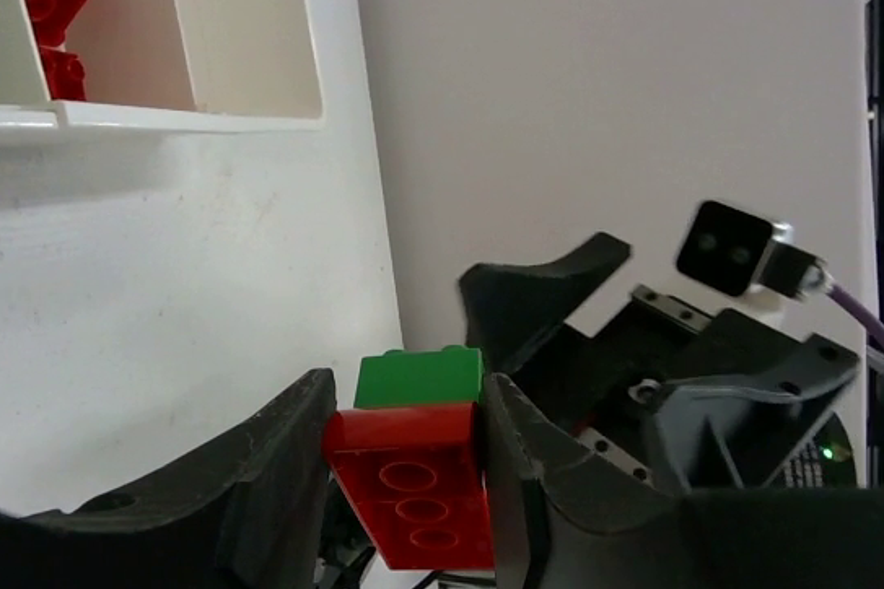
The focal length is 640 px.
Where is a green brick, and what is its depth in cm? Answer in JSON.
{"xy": [399, 378], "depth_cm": 15.1}
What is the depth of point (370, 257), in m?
0.70
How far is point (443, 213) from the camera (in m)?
0.80
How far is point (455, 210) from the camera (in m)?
0.79
